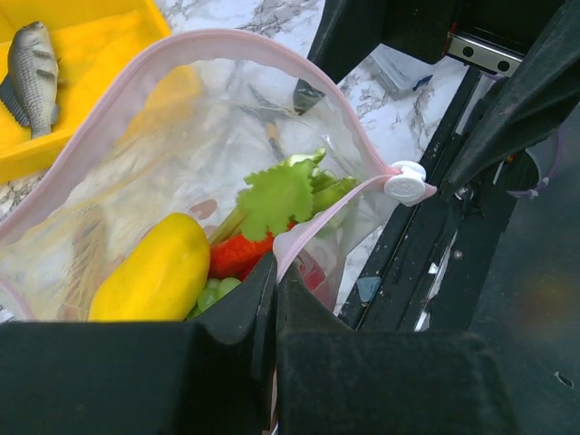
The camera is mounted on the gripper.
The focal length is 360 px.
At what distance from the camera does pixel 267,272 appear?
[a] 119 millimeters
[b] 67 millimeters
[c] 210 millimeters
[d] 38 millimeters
a
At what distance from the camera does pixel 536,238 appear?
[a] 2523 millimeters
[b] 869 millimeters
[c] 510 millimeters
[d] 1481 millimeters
c
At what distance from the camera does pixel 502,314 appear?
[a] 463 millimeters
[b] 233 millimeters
a
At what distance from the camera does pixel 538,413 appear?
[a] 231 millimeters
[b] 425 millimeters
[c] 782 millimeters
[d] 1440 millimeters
b
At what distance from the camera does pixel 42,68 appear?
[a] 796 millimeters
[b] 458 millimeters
b
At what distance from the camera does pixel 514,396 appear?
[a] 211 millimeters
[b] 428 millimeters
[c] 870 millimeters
b
